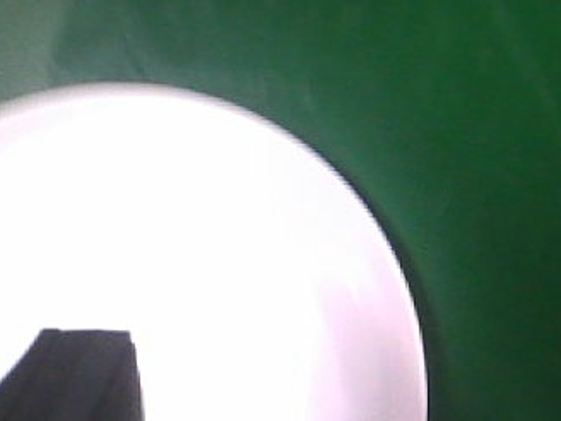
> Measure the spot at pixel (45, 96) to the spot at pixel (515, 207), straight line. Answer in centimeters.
15.2 centimeters
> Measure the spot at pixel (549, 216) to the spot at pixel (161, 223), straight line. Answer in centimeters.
12.4 centimeters
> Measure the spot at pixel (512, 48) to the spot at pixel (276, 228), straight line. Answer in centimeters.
9.9 centimeters
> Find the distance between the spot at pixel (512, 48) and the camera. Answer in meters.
0.275 meters
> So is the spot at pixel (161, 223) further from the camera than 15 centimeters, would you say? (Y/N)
Y
